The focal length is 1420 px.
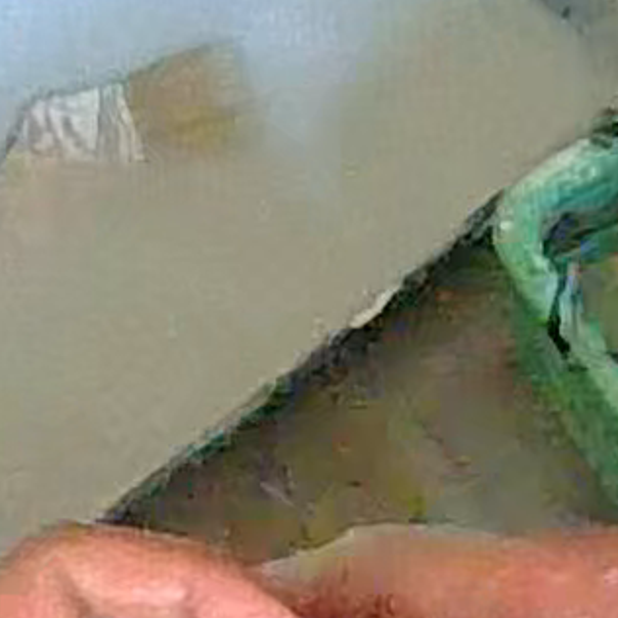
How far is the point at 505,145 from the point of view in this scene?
590 millimetres

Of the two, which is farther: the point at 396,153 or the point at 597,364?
the point at 396,153

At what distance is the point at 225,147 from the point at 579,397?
206mm

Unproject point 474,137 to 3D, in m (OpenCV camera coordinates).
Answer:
(0.068, -0.071, 0.592)

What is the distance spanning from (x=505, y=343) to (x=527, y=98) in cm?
12.7

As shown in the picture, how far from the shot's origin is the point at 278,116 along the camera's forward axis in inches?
23.45

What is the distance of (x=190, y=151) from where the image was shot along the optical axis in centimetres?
59.2

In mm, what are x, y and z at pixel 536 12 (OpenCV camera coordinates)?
(95, -123, 593)

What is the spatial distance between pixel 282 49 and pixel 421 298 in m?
0.14

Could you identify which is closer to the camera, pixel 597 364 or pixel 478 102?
pixel 597 364

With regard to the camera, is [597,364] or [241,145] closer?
[597,364]

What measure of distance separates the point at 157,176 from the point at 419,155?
0.11 metres

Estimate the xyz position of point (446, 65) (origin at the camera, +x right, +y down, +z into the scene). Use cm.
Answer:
(5.8, -10.2, 59.8)

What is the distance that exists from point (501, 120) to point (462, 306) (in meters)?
0.11

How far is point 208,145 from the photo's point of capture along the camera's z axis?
59.3 centimetres

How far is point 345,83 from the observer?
0.60 metres

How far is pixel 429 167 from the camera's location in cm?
59.2

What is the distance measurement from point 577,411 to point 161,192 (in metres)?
0.21

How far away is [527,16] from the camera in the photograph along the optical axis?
59.4 centimetres

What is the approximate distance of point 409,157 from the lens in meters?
0.59

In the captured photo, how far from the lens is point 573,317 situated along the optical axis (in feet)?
1.50
